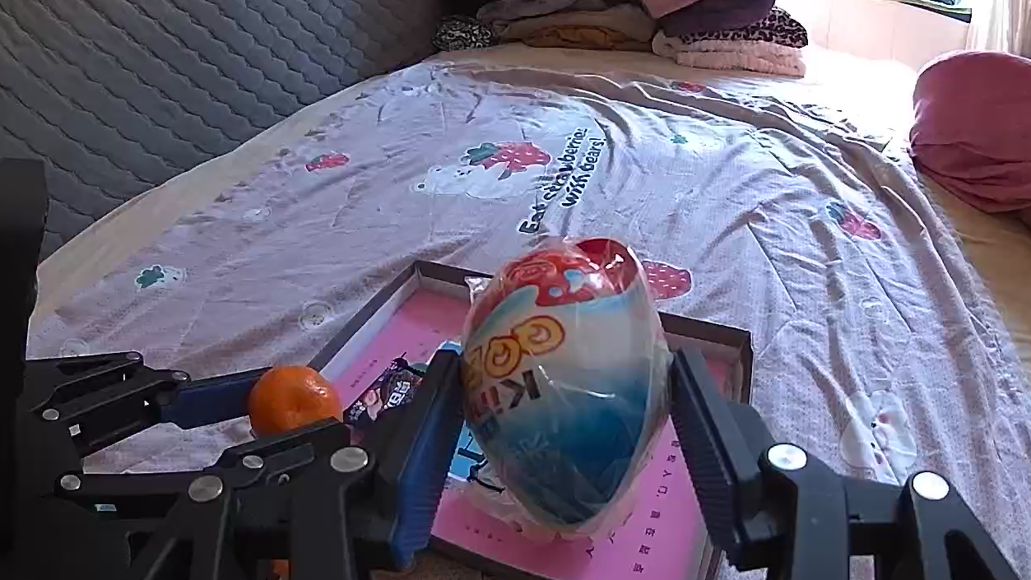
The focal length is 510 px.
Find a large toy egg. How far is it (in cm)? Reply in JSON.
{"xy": [567, 355], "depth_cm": 9.4}
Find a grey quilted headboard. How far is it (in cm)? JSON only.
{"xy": [160, 18], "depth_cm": 57.6}
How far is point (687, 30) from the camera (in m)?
1.103
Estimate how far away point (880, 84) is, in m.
1.086
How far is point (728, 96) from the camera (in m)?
0.866
